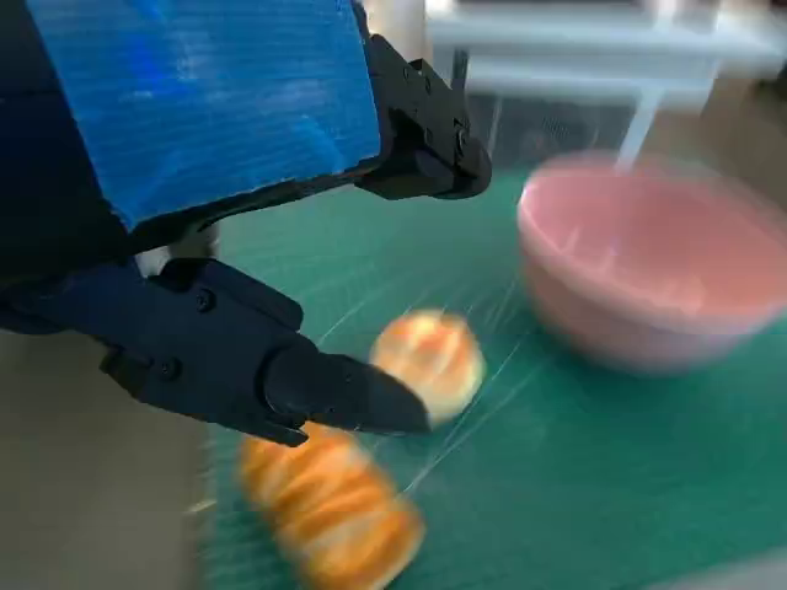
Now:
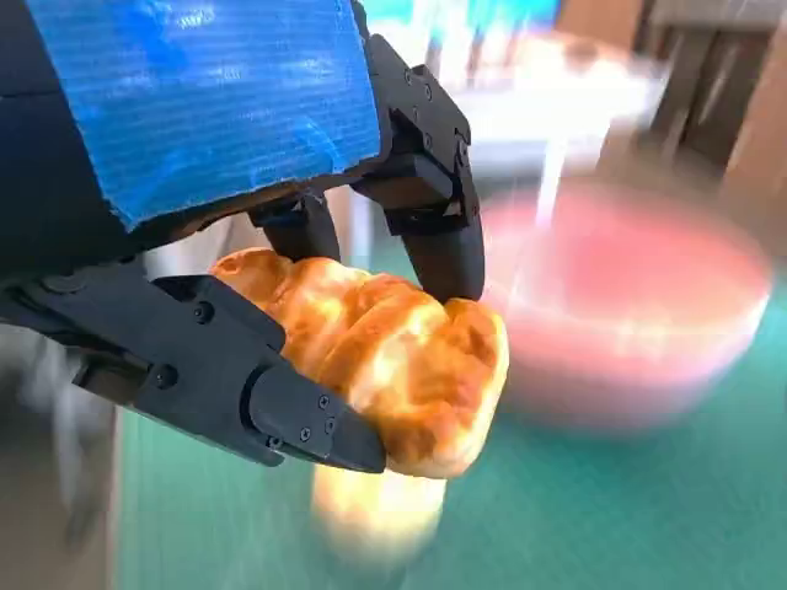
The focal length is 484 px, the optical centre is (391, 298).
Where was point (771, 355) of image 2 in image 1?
out of view
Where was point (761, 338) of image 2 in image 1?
out of view
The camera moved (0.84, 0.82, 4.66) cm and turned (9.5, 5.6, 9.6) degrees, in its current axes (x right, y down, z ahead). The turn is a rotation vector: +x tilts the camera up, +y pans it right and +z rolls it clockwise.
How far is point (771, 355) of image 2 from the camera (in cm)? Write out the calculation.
Match in image 1: out of view, so can't triangulate
Depth by eye ≈ 37.0 cm
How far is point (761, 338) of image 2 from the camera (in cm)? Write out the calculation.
Match in image 1: out of view, so can't triangulate
Depth by eye ≈ 38.8 cm
